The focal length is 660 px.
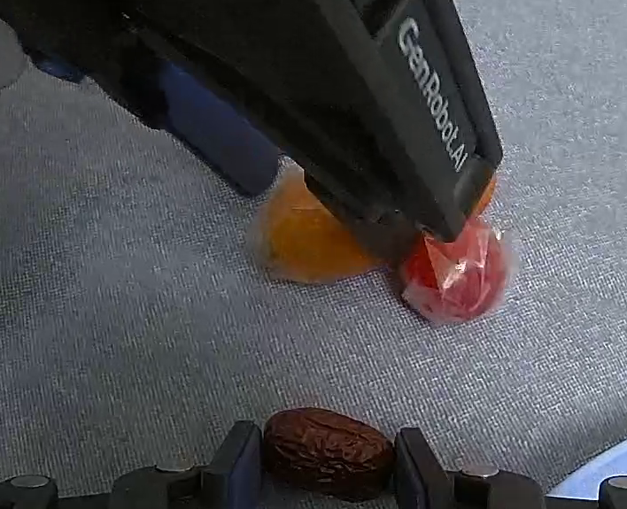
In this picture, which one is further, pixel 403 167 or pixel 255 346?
pixel 255 346

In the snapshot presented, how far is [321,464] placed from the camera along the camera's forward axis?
136mm

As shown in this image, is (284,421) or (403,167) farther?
(284,421)

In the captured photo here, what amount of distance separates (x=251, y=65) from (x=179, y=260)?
13.1 centimetres

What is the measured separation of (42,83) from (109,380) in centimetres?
13.9

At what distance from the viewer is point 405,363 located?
0.621 ft

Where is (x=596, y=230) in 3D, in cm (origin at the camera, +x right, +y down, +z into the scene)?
(9.7, -0.9, 21.5)

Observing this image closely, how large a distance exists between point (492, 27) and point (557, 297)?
13.6 cm

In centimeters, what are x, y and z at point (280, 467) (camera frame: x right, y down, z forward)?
(-0.8, 4.8, 14.4)

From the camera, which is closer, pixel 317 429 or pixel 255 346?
pixel 317 429

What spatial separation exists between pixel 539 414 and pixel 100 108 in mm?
191

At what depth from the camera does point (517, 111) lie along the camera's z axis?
9.69 inches

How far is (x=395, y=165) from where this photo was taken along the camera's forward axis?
3.81 inches

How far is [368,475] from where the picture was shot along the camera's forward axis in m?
0.136

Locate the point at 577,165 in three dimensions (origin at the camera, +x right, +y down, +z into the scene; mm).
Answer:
(98, -34, 232)

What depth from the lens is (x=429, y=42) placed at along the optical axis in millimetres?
83

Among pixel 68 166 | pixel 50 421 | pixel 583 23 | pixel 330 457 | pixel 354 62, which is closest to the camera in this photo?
pixel 354 62

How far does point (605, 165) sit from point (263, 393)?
0.151 m

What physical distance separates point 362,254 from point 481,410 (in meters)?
0.056

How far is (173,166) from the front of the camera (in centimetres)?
22.9

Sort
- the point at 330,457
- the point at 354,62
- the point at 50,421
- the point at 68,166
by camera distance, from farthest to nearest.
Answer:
the point at 68,166 > the point at 50,421 > the point at 330,457 > the point at 354,62

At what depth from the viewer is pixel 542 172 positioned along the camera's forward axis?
9.02 inches

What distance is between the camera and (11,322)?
0.642 feet
